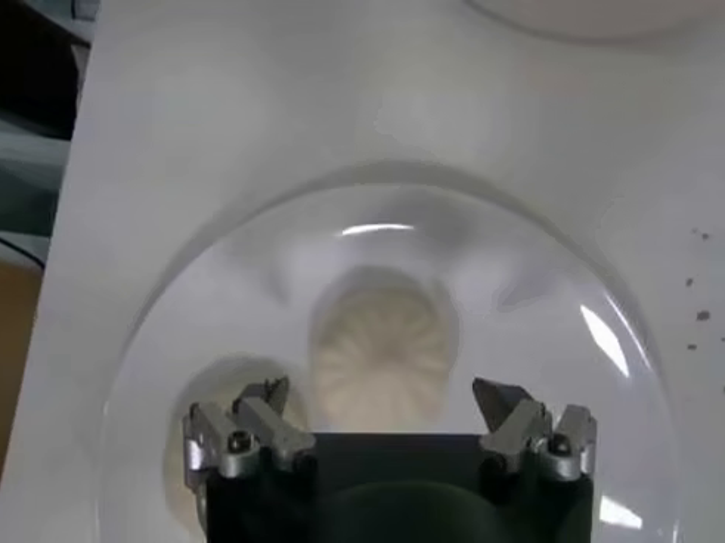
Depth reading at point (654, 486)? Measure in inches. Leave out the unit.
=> 11.0
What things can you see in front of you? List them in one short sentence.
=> I can see a white plate holding pale, rounded bun-like items, a white table with a few dark specks, part of another pale round object at the top edge, and my own gripper.
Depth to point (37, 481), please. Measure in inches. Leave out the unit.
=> 11.0
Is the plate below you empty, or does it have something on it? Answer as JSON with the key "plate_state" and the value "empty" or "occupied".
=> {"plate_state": "occupied"}
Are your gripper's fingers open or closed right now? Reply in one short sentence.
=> My gripper is open, with its two fingers spread apart.
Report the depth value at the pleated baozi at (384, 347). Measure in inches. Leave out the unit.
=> 11.3
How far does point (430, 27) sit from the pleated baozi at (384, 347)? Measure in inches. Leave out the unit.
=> 8.2
